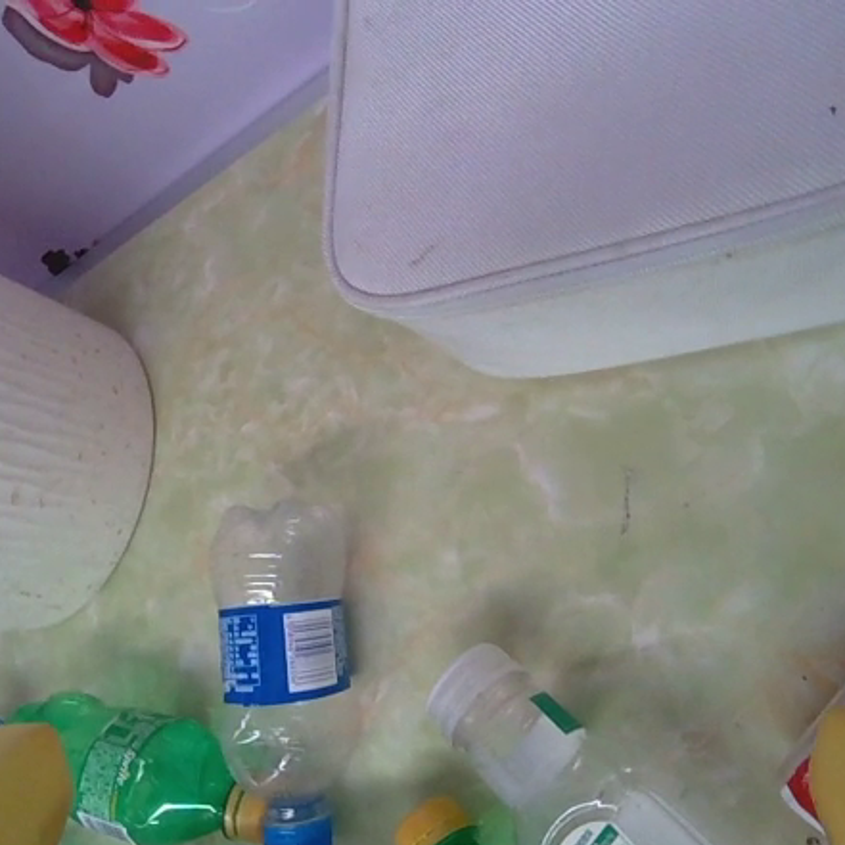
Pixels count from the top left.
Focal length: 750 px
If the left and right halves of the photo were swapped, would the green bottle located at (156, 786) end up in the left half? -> no
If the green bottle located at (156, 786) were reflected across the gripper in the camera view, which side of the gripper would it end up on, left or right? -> right
